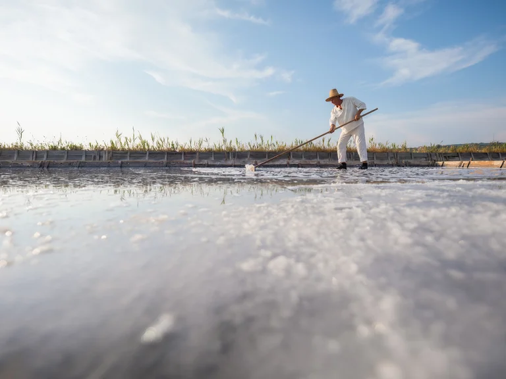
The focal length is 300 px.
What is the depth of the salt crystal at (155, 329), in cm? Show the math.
Endpoints: (143, 343), (174, 314)
Physical size: about 9.3 cm
Apparent size = sqrt((174 - 143)^2 + (343 - 314)^2) = 42 px
Distance = focal length * physical size / apparent size = 300 * 9.3 / 42 = 66.4 cm
